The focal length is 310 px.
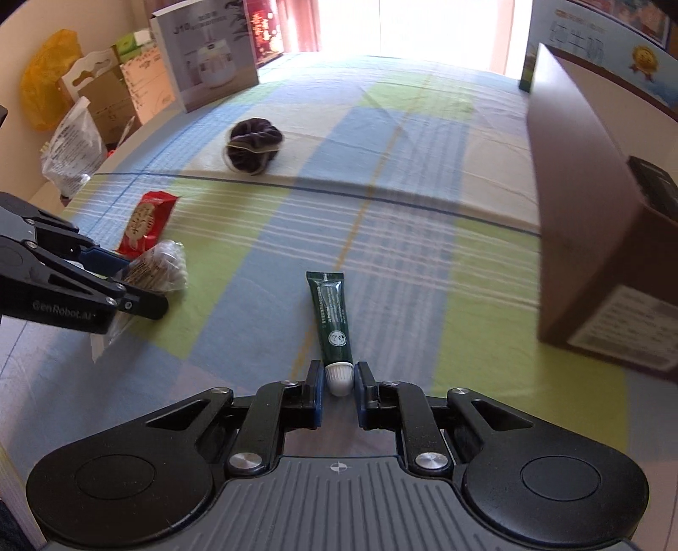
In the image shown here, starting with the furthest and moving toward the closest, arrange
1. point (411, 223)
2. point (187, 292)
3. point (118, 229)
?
point (118, 229)
point (411, 223)
point (187, 292)

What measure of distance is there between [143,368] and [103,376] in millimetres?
37

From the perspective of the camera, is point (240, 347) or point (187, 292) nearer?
point (240, 347)

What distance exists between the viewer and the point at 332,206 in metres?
0.247

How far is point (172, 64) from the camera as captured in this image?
0.320 meters

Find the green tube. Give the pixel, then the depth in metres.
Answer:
(333, 314), 0.177 metres

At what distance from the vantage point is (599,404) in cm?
13.8

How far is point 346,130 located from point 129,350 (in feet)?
0.966

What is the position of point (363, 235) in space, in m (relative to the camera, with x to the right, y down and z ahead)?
(0.019, -0.042, 0.227)

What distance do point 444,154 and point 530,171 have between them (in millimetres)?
93

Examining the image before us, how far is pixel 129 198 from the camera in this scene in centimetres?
28.9

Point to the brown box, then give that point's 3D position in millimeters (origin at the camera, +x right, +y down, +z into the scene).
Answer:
(593, 221), at (130, -37, 119)

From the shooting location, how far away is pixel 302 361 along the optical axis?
17.5cm

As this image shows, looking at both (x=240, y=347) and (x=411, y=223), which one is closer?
(x=240, y=347)

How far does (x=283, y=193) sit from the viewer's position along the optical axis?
261mm

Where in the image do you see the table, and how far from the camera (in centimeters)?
[403,221], 23.2 centimeters

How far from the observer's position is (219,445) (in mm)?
73

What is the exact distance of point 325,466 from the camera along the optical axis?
56 millimetres

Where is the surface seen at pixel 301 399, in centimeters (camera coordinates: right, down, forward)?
(-1.1, 3.3, 9.5)

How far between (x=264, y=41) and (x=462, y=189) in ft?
1.645
